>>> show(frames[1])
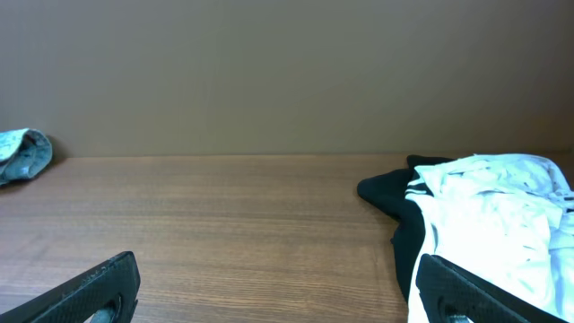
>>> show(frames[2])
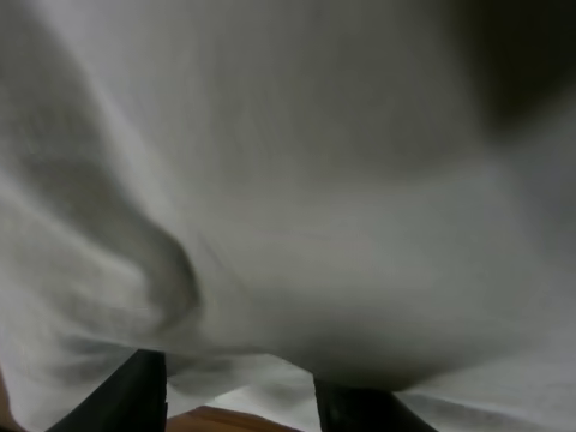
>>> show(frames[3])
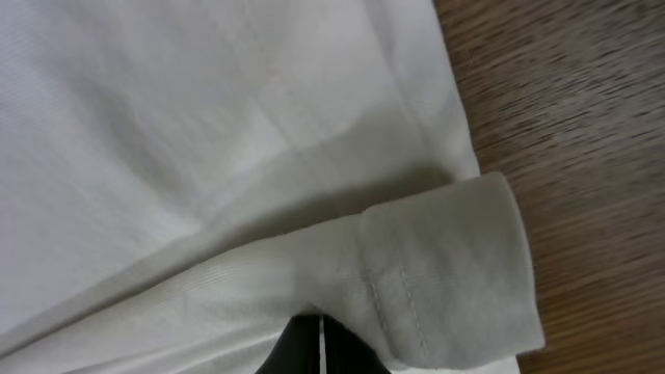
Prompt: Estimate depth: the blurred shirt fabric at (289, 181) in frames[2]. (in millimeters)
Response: Close to 80 millimeters.

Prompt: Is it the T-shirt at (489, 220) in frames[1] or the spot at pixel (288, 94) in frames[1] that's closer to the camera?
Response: Should be the T-shirt at (489, 220) in frames[1].

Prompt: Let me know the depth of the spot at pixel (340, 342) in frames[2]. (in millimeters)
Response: Somewhere near 97 millimeters.

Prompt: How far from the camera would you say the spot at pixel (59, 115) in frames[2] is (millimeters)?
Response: 80 millimeters from the camera.

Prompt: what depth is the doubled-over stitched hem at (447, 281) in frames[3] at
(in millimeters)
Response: The depth is 79 millimeters.

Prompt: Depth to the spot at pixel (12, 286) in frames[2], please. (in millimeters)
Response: Around 96 millimeters.

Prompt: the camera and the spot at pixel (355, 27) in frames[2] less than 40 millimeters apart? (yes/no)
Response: no

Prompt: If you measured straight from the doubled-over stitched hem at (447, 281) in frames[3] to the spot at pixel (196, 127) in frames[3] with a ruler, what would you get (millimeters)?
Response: About 66 millimeters, straight-line.

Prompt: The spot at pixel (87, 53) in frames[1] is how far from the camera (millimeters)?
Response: Depth: 568 millimeters.

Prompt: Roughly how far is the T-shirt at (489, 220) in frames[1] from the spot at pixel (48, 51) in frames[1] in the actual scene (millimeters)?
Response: Close to 809 millimeters.

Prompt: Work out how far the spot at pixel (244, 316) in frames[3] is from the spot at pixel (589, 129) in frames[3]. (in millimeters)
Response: 96 millimeters

